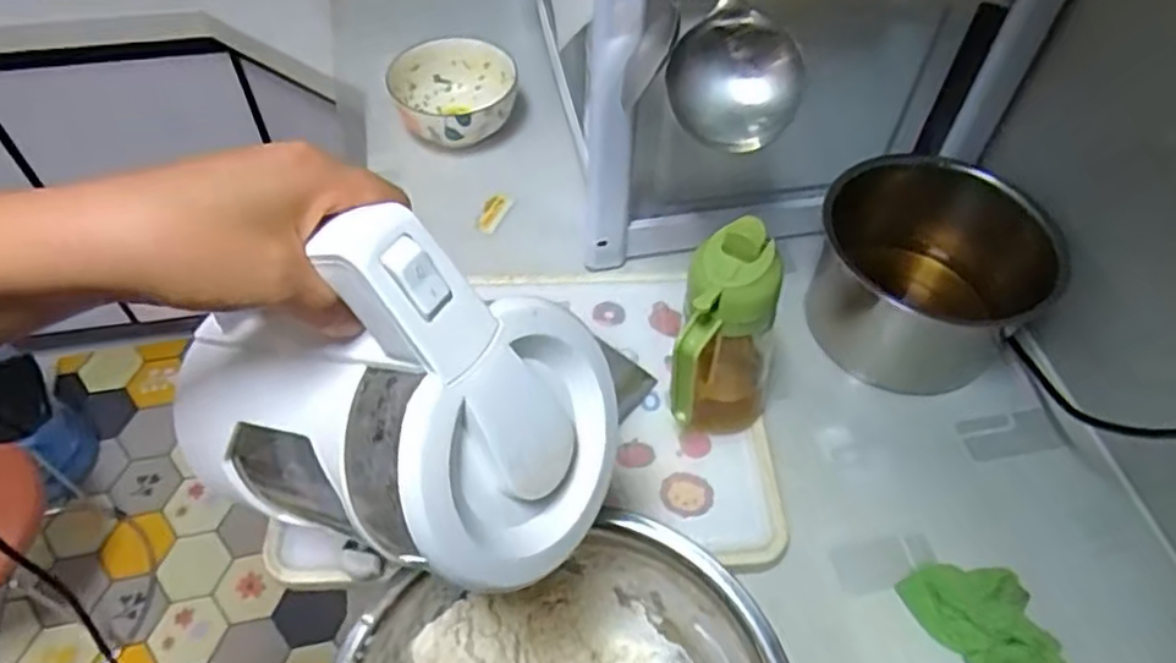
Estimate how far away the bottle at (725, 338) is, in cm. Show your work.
Edges: (748, 215), (713, 434)
True span ~ 16.3 cm
Span in the image = sqrt((748 - 713)**2 + (434 - 215)**2) = 222 px
Focal length ~ 780 px
Distance from the camera = focal length * true span / span in the image = 780 * 16.3 / 222 = 57.3 cm
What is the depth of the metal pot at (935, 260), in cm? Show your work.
Edges: (813, 274), (1066, 274)
True span ~ 22.3 cm
Span in the image = 1066 - 813 = 253 px
Distance from the camera = focal length * true span / span in the image = 780 * 22.3 / 253 = 68.8 cm
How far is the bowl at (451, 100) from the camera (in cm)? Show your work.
Edges: (385, 83), (518, 83)
True span ~ 14.5 cm
Span in the image = 518 - 385 = 133 px
Distance from the camera = focal length * true span / span in the image = 780 * 14.5 / 133 = 85.0 cm
